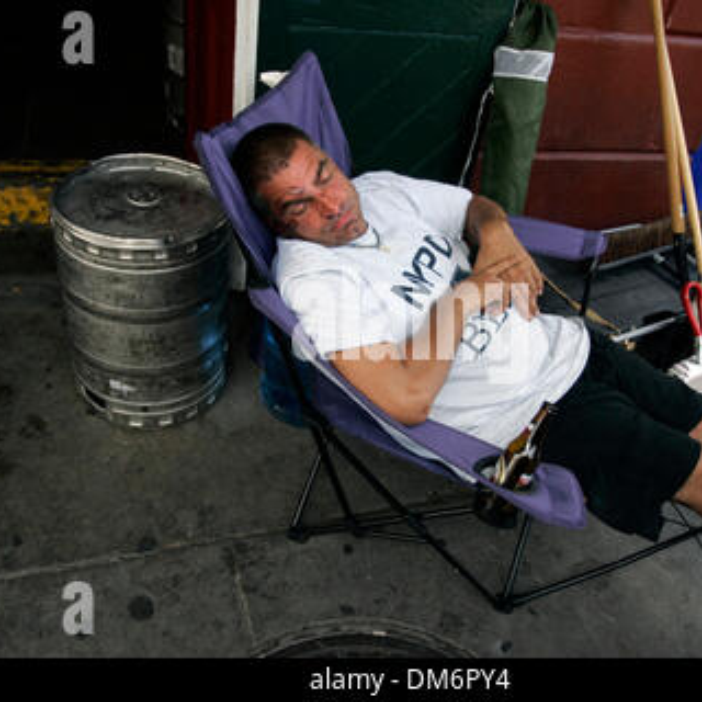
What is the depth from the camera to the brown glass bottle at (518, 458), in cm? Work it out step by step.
Edge pixels: (546, 403), (509, 528)
Real size parallel to the image plane: about 31.6 cm
Size in the image = sqrt((546 - 509)^2 + (528 - 403)^2) = 130 px
Focal length: about 650 px
Depth = focal length * real size / size in the image = 650 * 31.6 / 130 = 158.0 cm
